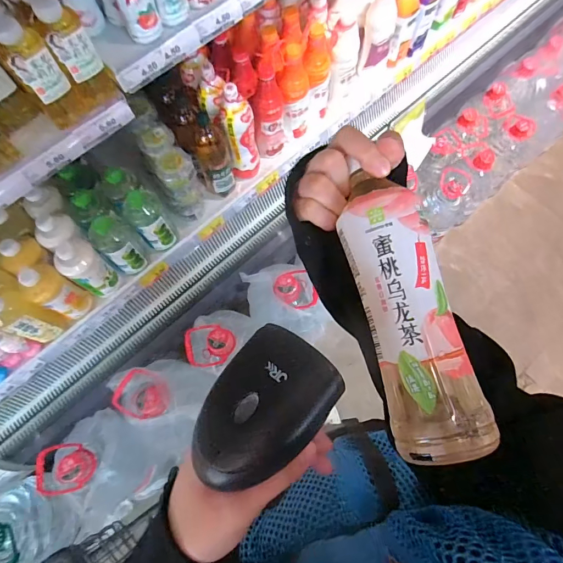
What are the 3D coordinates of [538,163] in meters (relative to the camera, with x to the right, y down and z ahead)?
(1.068, -0.490, 1.626)

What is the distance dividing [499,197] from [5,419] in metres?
1.881

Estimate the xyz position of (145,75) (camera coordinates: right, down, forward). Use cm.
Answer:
(-27.3, -41.3, 78.5)

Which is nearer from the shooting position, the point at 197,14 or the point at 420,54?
the point at 197,14

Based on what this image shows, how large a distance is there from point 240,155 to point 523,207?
1234 millimetres

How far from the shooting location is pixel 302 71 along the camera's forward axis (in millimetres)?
1062

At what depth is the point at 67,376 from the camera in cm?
108.7

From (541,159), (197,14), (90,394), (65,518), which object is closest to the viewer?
(197,14)

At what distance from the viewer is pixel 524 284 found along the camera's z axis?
1601mm

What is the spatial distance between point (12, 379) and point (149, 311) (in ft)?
1.281

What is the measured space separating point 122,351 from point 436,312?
110.9 cm

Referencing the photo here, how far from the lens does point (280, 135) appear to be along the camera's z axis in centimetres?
120.8

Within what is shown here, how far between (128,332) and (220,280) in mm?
319

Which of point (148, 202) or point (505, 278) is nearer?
point (148, 202)

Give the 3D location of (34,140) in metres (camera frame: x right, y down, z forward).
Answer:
(-0.528, -0.301, 0.831)

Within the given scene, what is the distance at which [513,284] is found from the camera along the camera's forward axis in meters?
1.599

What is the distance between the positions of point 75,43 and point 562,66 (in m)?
1.668

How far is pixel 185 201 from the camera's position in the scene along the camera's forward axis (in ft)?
3.675

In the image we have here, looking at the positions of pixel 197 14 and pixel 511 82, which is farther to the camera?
pixel 511 82

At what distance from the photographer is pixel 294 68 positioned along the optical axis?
1.055 m

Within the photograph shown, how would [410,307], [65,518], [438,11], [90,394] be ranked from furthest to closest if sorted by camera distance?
[438,11]
[90,394]
[65,518]
[410,307]

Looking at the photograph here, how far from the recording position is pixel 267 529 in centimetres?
38.8

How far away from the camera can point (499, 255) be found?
5.277ft
